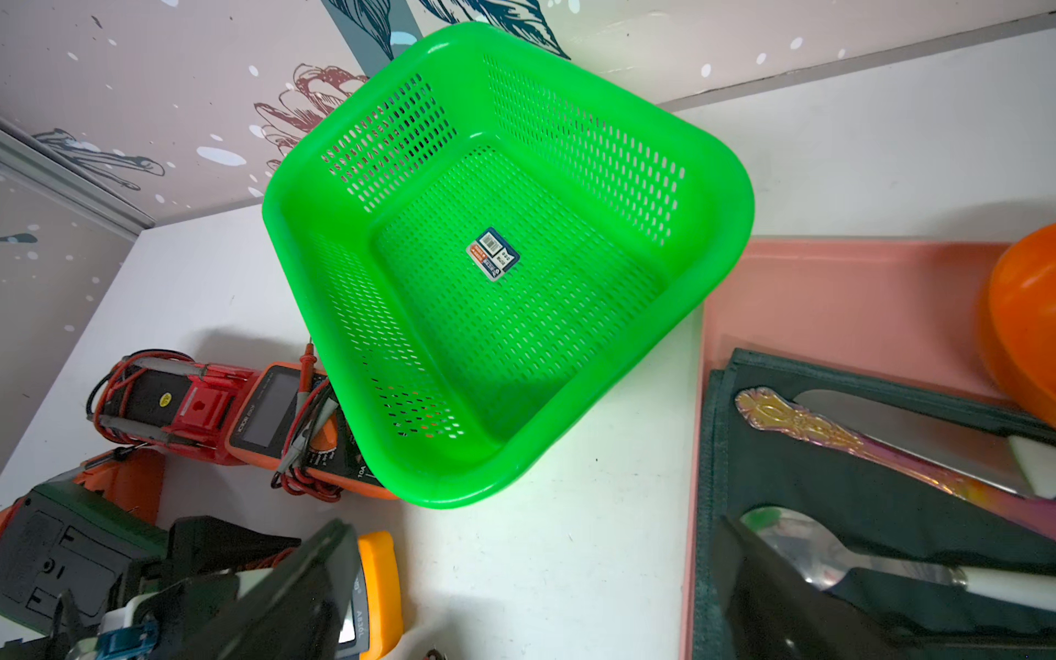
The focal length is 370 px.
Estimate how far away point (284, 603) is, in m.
0.073
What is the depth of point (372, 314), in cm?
32.2
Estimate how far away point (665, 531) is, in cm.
23.4
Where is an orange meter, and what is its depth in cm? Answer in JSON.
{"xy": [286, 412], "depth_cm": 30.8}
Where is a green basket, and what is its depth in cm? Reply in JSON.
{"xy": [589, 148], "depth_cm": 30.4}
